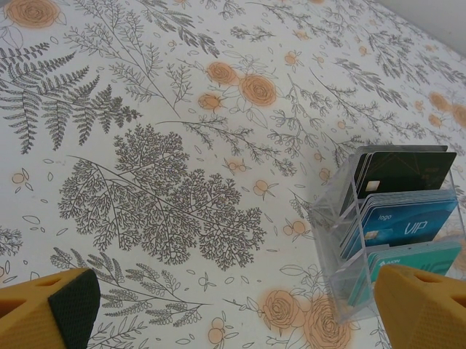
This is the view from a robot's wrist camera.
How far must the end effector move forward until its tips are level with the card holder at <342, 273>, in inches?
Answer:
3.7
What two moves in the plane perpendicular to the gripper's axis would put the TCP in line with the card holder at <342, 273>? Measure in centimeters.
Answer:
8.2 to the right / 8.7 down
